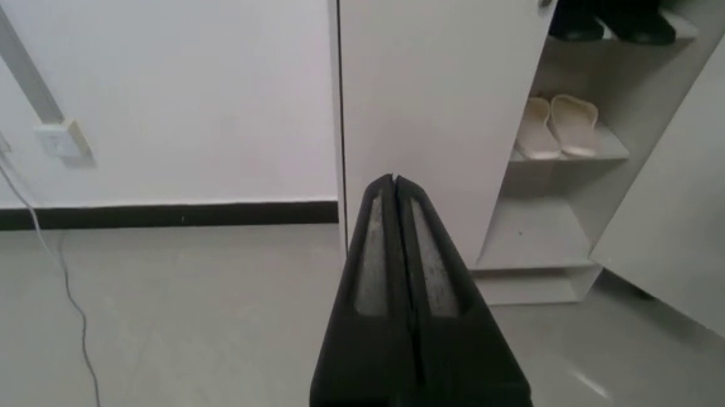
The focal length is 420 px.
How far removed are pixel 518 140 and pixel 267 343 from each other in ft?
2.159

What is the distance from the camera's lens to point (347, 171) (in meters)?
0.641

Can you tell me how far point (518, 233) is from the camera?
921 mm

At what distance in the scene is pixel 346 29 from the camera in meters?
0.497

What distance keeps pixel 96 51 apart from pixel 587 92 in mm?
999

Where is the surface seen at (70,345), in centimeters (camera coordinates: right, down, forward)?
(-63.2, 30.8, 88.6)

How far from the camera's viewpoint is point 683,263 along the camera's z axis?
0.733m

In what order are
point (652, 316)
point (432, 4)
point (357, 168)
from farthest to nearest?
point (652, 316)
point (357, 168)
point (432, 4)

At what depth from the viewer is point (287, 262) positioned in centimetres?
103.9

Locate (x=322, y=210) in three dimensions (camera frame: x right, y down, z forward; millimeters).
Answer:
(-108, 19, 1096)

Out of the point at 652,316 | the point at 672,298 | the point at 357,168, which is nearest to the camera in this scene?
the point at 357,168

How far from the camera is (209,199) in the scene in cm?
106.3

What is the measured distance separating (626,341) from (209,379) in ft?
2.960

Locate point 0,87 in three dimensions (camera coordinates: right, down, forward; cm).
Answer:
(-74.0, -23.7, 84.4)

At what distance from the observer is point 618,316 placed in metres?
0.953

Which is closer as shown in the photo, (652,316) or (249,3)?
(249,3)

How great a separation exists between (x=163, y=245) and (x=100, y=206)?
18.9cm

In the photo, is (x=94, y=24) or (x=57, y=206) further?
(x=57, y=206)

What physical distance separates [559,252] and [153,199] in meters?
0.975

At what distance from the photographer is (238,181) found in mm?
1032

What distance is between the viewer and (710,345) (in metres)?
0.911

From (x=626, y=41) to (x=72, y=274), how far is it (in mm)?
1229
